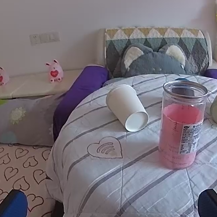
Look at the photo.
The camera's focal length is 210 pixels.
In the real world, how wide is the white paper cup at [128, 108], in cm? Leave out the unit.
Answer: 6.3
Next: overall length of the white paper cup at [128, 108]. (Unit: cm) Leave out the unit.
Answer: 11.3
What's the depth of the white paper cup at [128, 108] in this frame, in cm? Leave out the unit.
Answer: 41.1
